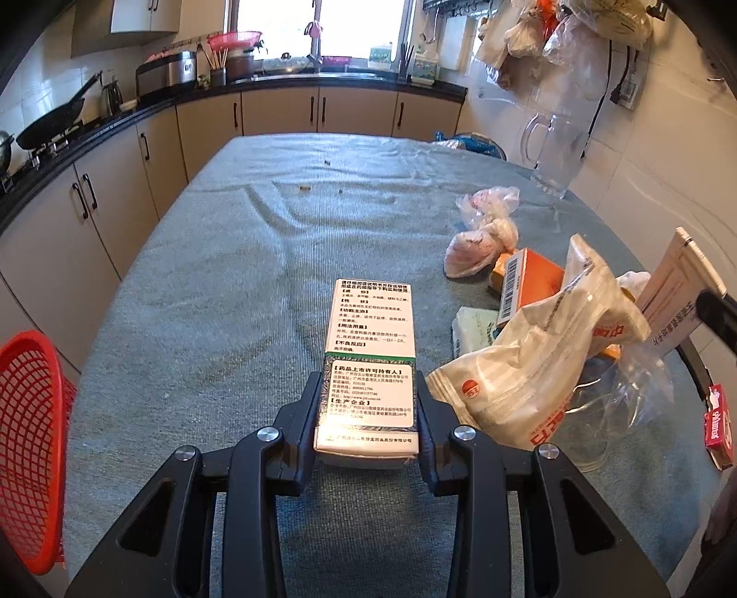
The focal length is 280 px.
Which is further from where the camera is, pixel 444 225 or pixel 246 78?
pixel 246 78

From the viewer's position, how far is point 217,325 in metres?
0.154

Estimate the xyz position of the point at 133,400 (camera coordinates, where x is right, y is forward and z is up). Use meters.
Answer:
(-0.129, 0.111, -0.053)

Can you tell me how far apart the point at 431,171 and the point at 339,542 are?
418 millimetres

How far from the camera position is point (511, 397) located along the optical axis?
11.1 cm

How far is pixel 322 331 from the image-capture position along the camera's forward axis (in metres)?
0.163

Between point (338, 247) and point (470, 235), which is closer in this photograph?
point (470, 235)

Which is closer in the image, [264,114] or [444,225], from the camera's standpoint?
[444,225]

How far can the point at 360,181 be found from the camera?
1.011 feet

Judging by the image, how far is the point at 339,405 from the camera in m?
0.086

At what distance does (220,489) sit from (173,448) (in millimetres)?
69

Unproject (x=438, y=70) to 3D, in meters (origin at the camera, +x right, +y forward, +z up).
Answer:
(0.431, 1.214, 1.414)

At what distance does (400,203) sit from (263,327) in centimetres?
19.8

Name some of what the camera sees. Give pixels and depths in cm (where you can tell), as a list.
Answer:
- red mesh basket [28,451]
- glass pitcher [558,157]
- blue-grey tablecloth [207,299]: 16.7 cm
- orange box [530,281]: 14.2 cm
- clear glass dish [594,437]

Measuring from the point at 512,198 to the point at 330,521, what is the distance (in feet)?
0.838

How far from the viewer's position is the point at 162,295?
16.2 cm

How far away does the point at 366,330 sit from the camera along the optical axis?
0.349ft

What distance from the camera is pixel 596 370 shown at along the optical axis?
165 mm
